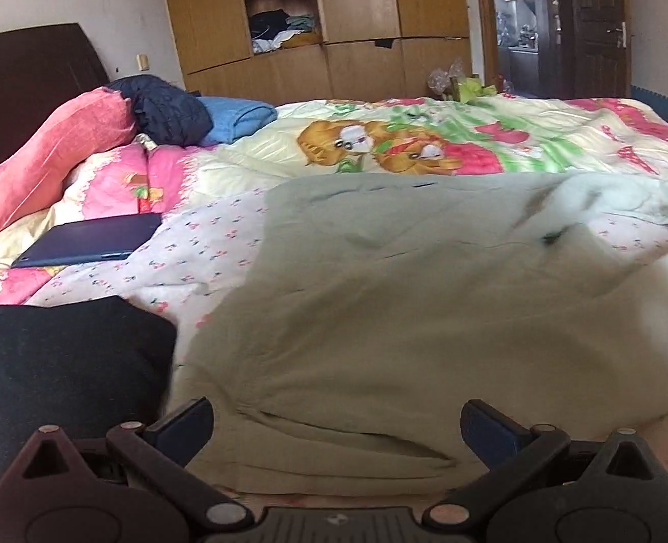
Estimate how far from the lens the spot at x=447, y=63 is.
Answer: 1856 millimetres.
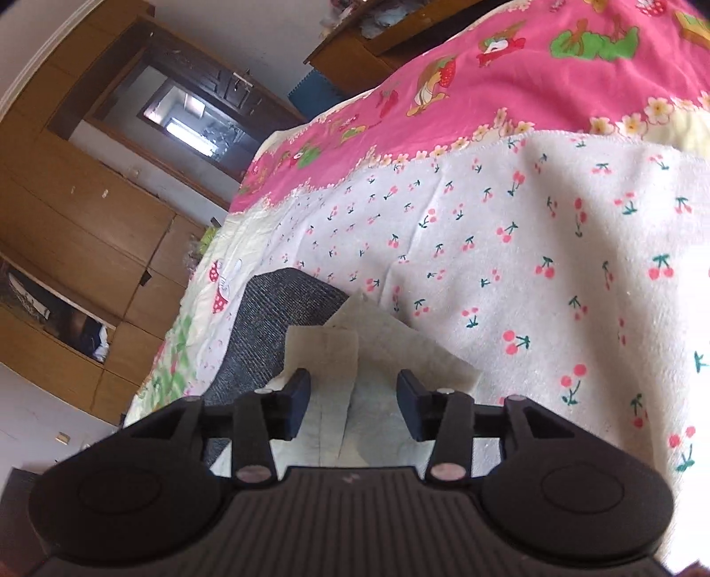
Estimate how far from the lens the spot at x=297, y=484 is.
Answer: 53 millimetres.
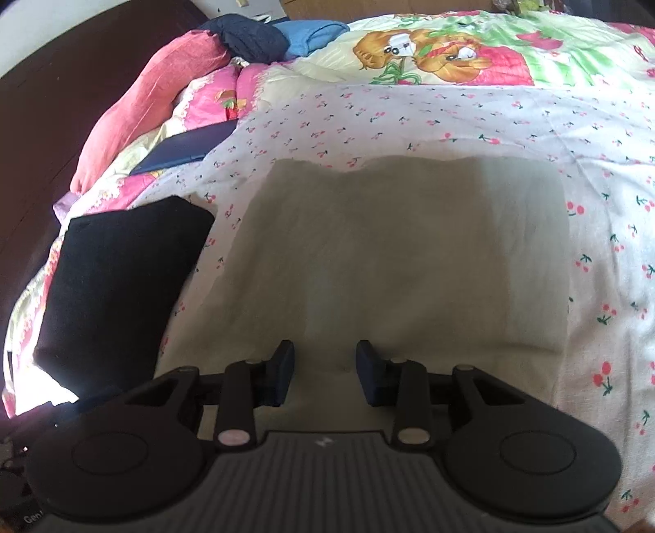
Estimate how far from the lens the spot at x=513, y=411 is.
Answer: 58 millimetres.
